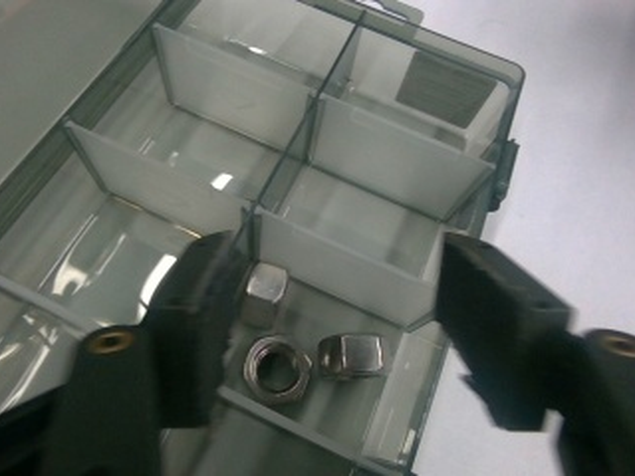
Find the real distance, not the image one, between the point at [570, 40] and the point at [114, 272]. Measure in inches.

10.1

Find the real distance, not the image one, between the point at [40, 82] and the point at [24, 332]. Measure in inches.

4.4

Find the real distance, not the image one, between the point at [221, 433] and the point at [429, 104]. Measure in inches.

6.1

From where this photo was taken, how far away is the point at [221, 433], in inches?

5.4

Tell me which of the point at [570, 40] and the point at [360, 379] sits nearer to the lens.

point at [360, 379]

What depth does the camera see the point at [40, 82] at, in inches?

7.2

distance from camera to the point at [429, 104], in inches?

7.5

